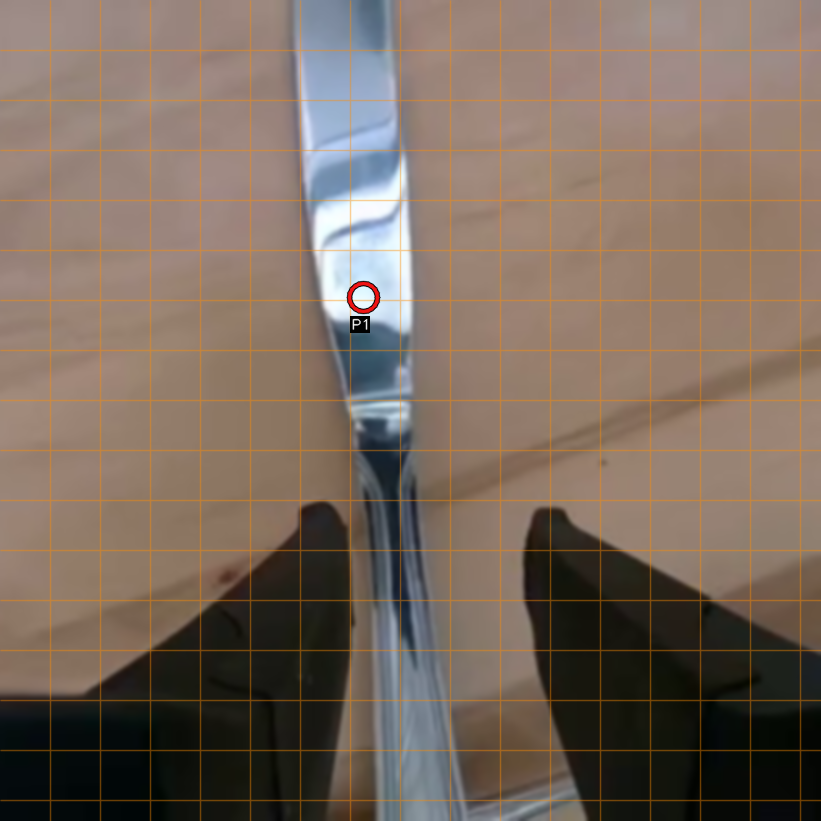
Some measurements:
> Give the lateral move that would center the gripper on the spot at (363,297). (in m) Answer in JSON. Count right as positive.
{"right_m": -0.010}
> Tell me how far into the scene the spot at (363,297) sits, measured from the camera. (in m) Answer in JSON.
{"estimate_m": 0.137}
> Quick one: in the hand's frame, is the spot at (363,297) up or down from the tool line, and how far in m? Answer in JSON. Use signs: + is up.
{"up_m": 0.030}
